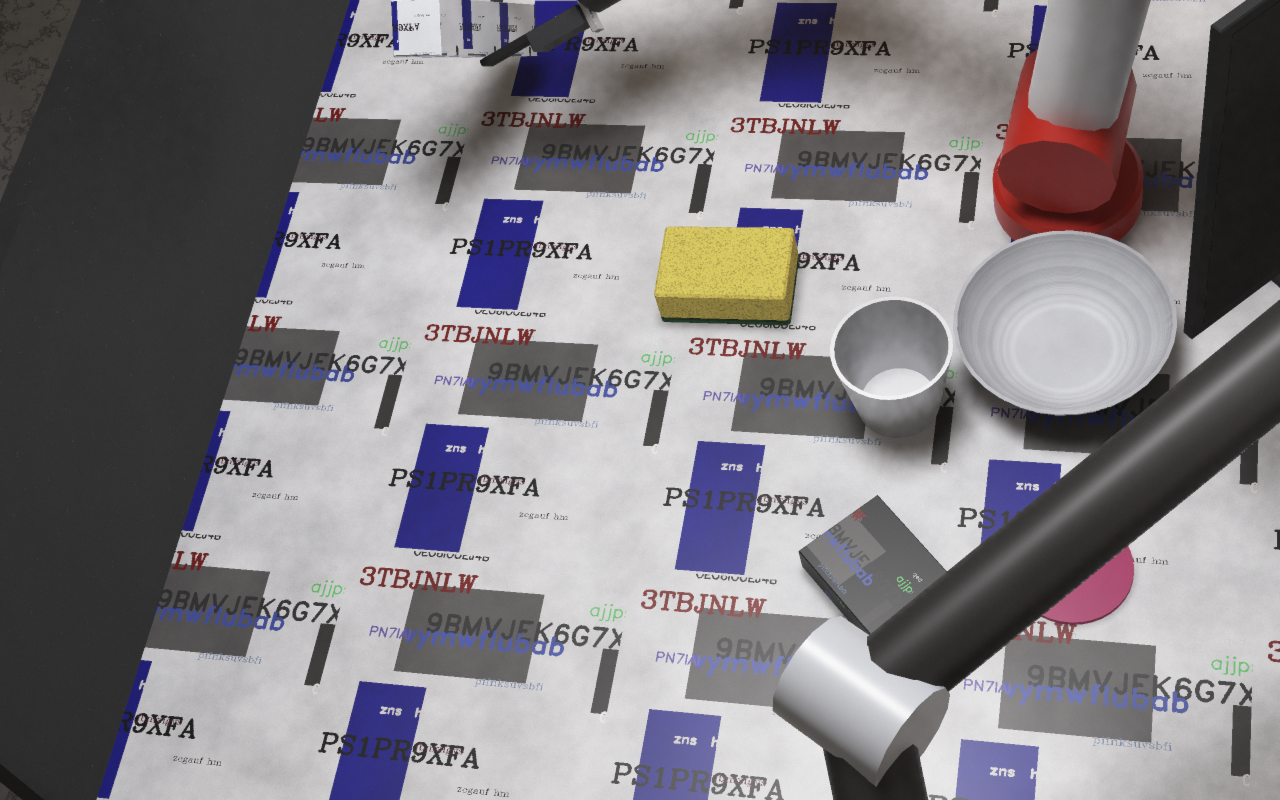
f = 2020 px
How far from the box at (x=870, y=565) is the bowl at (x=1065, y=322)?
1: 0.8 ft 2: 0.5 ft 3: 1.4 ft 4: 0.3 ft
1
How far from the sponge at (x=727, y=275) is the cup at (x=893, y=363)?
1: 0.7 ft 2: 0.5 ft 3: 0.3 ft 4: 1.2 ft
2
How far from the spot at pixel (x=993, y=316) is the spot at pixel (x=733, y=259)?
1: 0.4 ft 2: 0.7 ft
2
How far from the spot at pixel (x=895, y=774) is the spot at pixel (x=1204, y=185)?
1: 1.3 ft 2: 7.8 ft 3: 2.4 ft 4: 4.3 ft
1
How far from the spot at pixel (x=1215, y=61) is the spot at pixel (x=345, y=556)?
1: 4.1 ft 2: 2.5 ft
2
